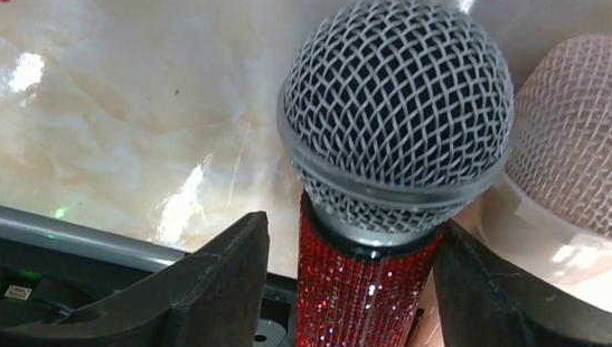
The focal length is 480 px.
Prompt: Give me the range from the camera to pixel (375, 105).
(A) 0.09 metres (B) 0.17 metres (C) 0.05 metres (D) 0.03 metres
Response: (A)

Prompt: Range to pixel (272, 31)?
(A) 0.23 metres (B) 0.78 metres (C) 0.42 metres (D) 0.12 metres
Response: (D)

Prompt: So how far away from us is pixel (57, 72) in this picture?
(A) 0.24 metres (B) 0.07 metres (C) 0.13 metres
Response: (C)

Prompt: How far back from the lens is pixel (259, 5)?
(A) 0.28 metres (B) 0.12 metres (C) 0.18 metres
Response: (B)

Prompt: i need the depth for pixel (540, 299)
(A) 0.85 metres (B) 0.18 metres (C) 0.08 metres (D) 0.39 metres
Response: (C)

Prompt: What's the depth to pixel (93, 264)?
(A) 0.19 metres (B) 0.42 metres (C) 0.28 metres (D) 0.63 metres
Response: (A)

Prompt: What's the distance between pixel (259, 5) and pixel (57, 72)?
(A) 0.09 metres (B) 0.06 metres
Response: (B)

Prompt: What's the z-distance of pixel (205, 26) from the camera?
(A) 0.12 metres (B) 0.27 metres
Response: (A)

